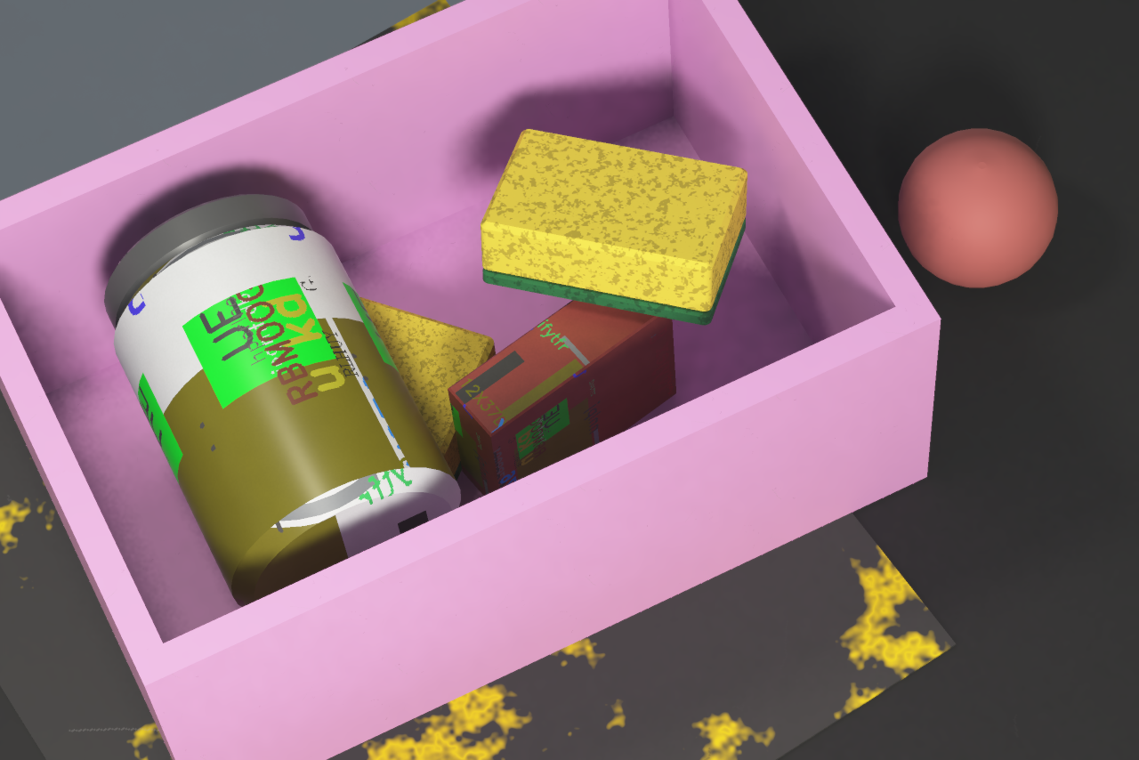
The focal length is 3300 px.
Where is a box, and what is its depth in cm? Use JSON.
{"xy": [561, 391], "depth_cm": 119.7}
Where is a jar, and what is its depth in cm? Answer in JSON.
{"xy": [271, 392], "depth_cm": 114.0}
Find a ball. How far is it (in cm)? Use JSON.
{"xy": [978, 208], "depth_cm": 123.7}
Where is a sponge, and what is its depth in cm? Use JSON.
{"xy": [614, 226], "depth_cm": 118.7}
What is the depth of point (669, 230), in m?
1.185
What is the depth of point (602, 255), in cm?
118.2
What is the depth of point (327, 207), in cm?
126.6
